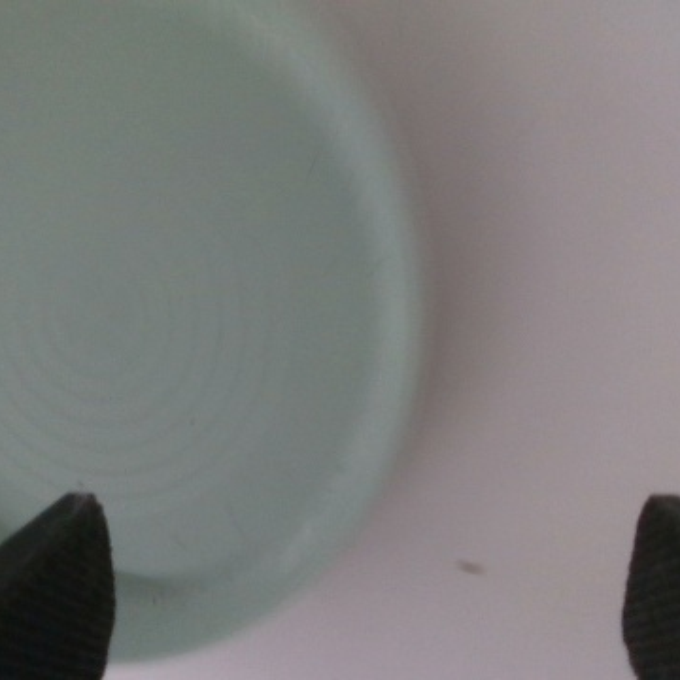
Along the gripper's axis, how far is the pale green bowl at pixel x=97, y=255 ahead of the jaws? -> Approx. 5.4 in.
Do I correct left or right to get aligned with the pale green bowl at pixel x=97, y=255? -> Left.
